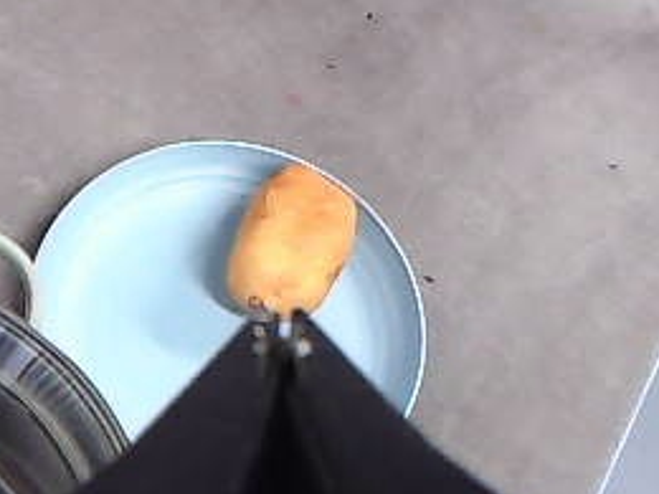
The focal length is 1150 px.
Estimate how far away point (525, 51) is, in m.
0.73
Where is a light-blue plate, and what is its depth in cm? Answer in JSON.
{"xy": [135, 252], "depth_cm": 59.7}
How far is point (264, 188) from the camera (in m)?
0.61
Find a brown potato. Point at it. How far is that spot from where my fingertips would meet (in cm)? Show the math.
Where the fingertips would meet: pixel (279, 347), depth: about 13.3 cm
Brown potato: pixel (297, 234), depth: about 58.8 cm
Forward = object depth - fingertip depth = 58.8 - 13.3 = 45.5 cm
Right of the fingertips: about 0.9 cm
Down from the fingertips: about 3.4 cm
Distance = sqrt(forward^2 + right^2 + down^2) = sqrt(45.5^2 + 0.9^2 + 3.4^2) = 45.6 cm
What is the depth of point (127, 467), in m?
0.09
